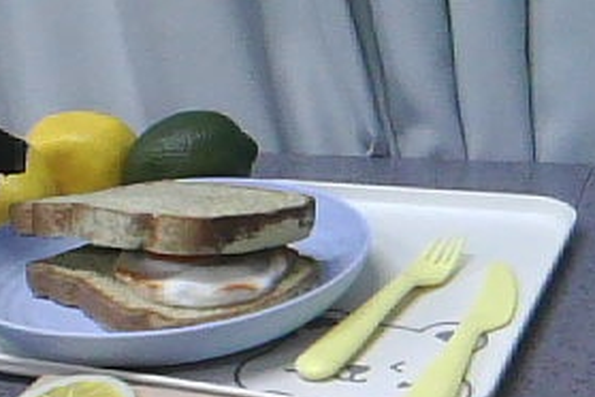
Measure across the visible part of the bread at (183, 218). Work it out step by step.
True span ≈ 16.2 cm
Edges: (11, 218), (314, 218)
Apparent span = 314 − 11 = 303 px
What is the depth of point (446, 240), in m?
0.608
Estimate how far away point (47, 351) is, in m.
0.498
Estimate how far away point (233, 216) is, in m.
0.500
